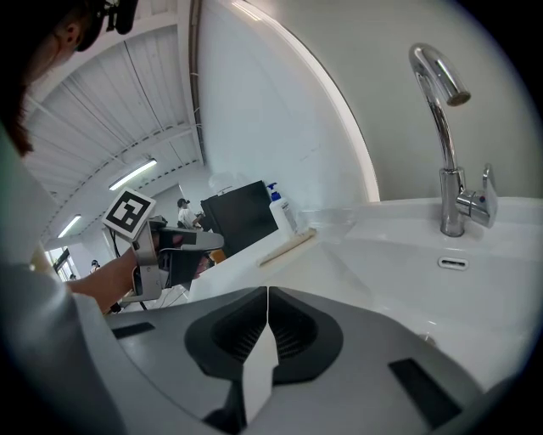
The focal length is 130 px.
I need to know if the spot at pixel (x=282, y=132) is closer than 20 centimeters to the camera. no
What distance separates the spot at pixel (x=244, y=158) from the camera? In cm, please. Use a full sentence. The camera sees the spot at pixel (x=244, y=158) at a depth of 88.5 centimeters.
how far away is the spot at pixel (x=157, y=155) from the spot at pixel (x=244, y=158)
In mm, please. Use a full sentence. distance from the spot at pixel (x=244, y=158) to the spot at pixel (x=157, y=155) is roughly 2781 millimeters
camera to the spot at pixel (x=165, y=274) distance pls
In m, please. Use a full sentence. Looking through the camera, the spot at pixel (x=165, y=274) is about 0.152 meters away.
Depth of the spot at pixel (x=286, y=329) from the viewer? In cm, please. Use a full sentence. The distance from the camera to the spot at pixel (x=286, y=329) is 7.9 centimeters.
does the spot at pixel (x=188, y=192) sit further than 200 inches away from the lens no
